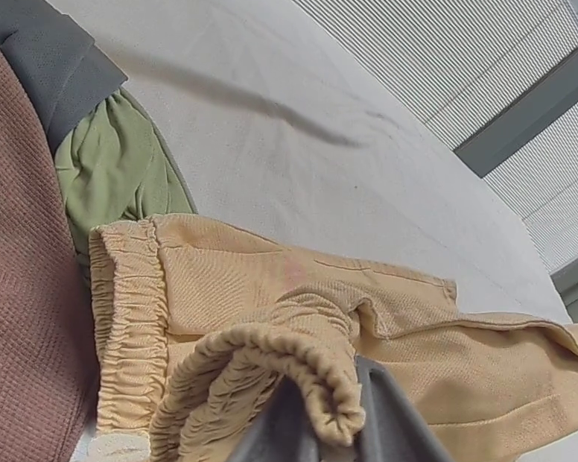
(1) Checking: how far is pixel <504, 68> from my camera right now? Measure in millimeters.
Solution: 1163 millimeters
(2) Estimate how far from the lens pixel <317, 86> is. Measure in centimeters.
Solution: 64.1 centimeters
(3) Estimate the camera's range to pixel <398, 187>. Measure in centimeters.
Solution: 62.8 centimeters
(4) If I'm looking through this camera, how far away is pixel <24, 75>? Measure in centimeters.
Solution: 18.2 centimeters
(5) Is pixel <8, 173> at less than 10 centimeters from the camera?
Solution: No
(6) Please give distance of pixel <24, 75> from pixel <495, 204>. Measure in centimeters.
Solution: 141.9 centimeters
